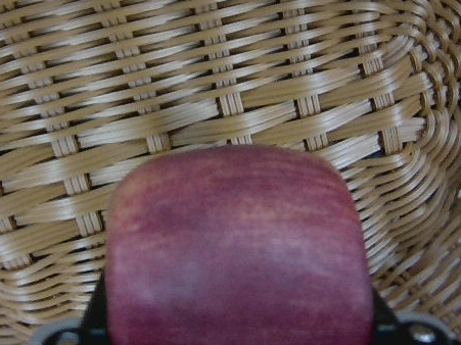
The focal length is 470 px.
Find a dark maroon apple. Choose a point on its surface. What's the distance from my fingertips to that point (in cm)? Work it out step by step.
Where the fingertips would meet: pixel (229, 286), depth ≈ 16.0 cm
Dark maroon apple: pixel (237, 257), depth ≈ 12.0 cm
Forward = object depth − fingertip depth = 12.0 − 16.0 = -4.0 cm
Right of the fingertips ≈ -0.1 cm
Down from the fingertips ≈ -2.2 cm
Straight-line distance = √(forward² + right² + down²) = √((-4.0)² + (-0.1)² + (-2.2)²) = 4.6 cm
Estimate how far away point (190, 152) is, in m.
0.14
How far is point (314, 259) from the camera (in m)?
0.12
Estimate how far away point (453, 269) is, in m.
0.21
